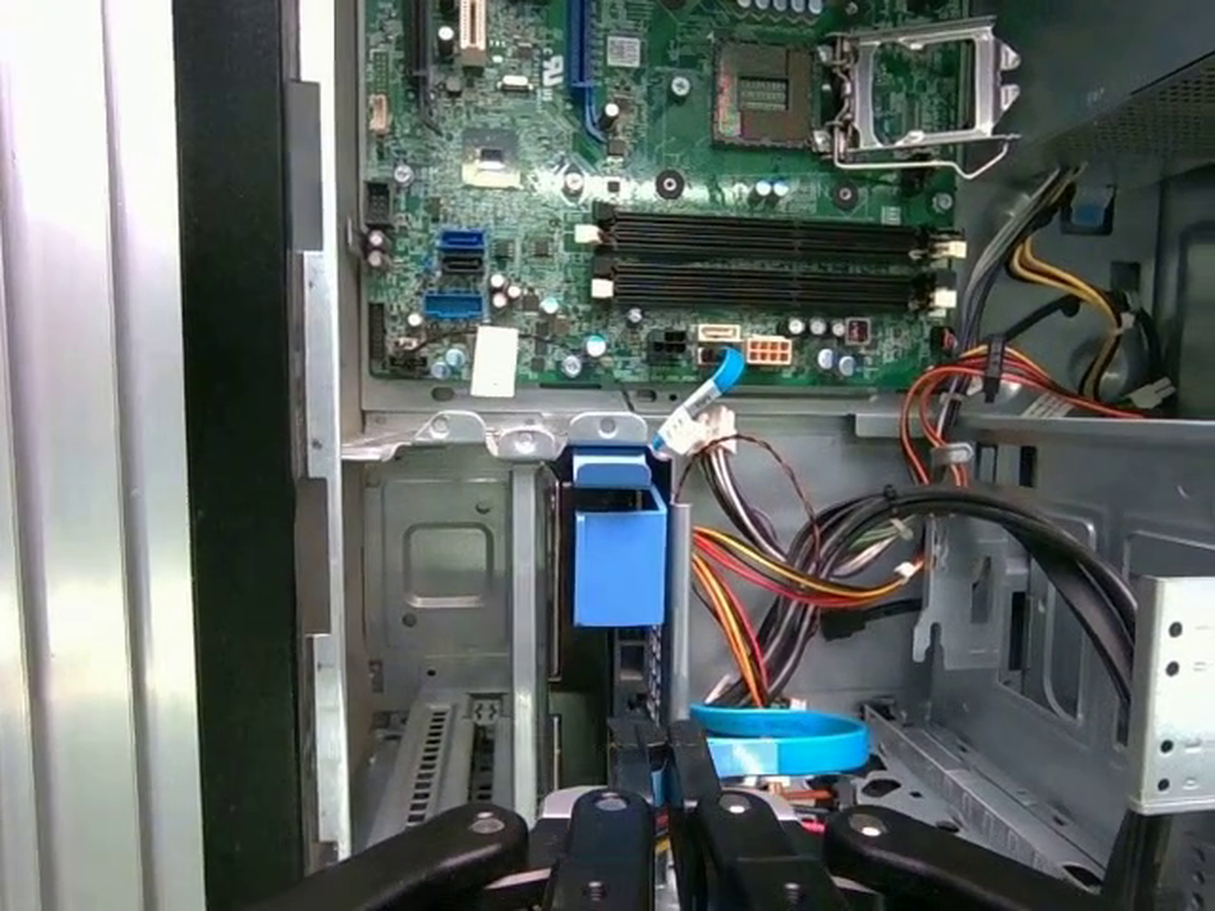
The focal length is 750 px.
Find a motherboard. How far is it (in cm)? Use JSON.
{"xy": [600, 179], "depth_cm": 29.9}
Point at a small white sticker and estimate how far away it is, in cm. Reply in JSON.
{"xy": [496, 352], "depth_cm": 24.2}
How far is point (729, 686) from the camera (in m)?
0.267
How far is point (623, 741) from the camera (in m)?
0.154
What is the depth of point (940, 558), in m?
0.287
